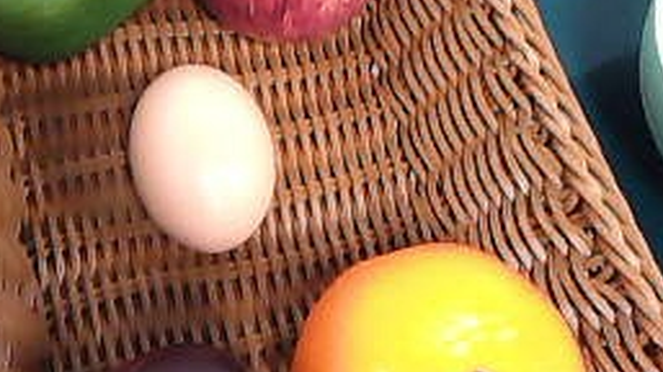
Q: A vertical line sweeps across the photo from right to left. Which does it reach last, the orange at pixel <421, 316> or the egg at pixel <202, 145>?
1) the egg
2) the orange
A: 1) the egg
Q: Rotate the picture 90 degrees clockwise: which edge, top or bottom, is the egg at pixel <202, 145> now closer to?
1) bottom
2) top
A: 2) top
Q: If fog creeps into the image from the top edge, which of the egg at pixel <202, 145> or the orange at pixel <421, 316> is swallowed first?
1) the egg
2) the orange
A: 1) the egg
